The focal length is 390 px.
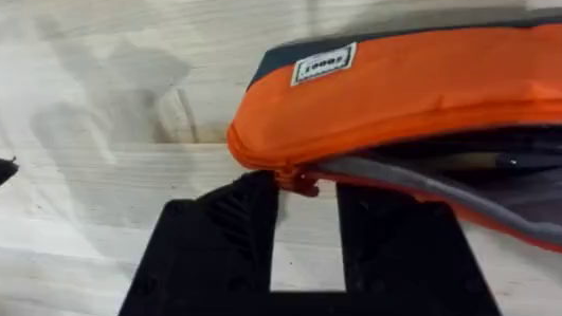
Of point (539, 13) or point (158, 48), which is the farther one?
point (158, 48)

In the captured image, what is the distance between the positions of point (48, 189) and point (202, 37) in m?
0.25

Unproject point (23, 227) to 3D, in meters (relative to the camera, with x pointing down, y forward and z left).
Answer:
(0.079, 0.455, 0.288)

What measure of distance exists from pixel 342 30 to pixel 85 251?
36.6cm

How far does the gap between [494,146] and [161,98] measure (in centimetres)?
23.9

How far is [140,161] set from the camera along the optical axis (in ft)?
1.14

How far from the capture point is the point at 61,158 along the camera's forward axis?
0.38 metres

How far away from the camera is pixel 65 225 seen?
427 mm

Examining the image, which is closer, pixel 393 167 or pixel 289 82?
pixel 393 167

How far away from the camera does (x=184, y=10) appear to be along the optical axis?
0.885 feet

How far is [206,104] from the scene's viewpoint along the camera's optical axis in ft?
0.97

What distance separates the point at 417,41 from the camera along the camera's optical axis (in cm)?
18.2

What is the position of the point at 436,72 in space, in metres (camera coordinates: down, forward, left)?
(-0.036, 0.158, -0.065)

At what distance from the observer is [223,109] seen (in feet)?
0.97

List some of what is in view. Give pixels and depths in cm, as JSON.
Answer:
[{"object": "bag", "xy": [438, 68], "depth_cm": 16.0}]

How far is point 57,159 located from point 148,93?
140 millimetres

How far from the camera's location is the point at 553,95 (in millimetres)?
128

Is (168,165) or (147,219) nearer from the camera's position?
(168,165)
